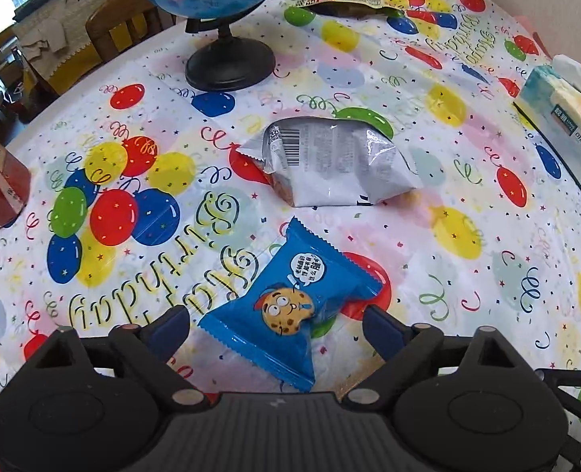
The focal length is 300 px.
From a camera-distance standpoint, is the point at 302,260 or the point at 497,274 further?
the point at 497,274

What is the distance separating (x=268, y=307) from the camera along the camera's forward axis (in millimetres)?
146

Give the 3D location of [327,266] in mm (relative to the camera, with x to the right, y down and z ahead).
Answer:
(21, 17, 165)

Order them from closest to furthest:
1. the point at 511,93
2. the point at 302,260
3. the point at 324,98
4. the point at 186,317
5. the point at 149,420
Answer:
the point at 149,420 → the point at 186,317 → the point at 302,260 → the point at 324,98 → the point at 511,93

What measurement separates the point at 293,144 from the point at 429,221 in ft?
0.37

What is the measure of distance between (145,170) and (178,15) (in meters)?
0.14

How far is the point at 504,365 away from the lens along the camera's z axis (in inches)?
2.73

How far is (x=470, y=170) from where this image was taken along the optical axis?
0.23m

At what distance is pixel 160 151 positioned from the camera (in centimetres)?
23.2

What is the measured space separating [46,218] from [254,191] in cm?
19.7

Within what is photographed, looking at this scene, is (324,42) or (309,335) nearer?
(309,335)

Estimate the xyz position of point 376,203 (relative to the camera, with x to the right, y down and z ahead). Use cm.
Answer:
(6.1, -2.3, 20.7)

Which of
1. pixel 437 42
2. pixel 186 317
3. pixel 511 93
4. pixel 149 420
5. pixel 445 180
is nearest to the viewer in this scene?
pixel 149 420

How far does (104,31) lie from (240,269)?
0.63m

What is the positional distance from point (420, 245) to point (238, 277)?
0.13 meters

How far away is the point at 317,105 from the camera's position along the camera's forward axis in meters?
0.25

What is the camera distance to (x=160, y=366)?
70 millimetres

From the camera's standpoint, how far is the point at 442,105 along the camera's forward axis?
0.25 metres

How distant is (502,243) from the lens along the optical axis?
7.86 inches

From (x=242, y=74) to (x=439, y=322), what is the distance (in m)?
0.27

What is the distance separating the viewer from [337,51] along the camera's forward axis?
28.5 cm

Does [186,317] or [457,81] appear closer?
[186,317]

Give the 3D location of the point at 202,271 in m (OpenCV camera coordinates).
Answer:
(-0.058, 0.023, 0.191)
